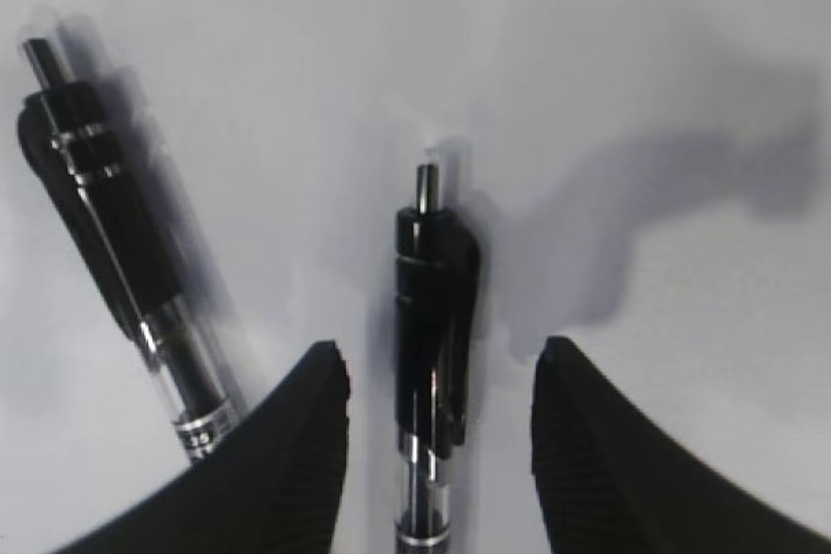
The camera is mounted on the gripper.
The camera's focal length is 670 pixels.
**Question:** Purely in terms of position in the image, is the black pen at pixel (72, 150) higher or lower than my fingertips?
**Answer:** Higher.

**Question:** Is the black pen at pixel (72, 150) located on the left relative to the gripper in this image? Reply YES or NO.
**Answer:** YES.

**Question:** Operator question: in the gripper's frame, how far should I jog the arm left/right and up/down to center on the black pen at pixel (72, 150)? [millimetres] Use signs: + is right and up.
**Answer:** [-63, 34]

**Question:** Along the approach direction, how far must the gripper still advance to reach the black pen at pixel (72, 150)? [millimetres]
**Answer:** 16

